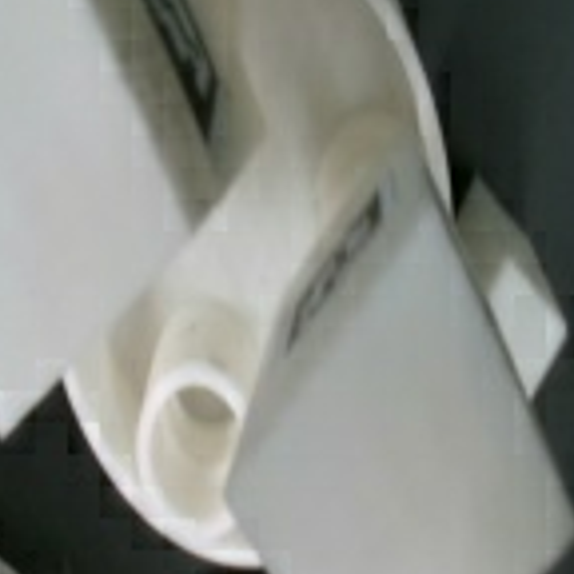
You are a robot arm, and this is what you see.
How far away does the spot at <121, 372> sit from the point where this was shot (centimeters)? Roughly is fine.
About 18 cm from the camera.

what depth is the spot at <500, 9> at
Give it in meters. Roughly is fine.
I'd estimate 0.17 m.

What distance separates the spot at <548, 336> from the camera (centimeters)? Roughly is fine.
Approximately 16 cm.

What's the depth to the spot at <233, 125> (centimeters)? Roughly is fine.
Depth: 12 cm.

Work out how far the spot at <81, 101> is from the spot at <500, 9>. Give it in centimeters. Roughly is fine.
It's about 12 cm.

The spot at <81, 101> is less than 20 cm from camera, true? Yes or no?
yes

